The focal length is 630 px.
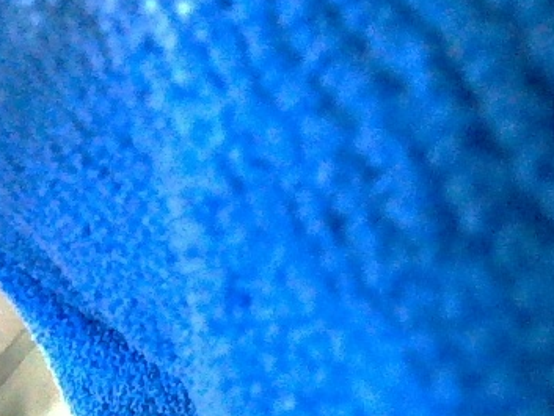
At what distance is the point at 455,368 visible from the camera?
0.044 meters

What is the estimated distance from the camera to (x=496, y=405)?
0.039 metres

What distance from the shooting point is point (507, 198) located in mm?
41

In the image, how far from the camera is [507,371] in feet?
0.130

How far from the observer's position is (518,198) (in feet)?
0.133

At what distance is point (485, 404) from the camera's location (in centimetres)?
4.1

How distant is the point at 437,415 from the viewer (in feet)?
0.145

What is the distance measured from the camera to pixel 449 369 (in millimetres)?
44
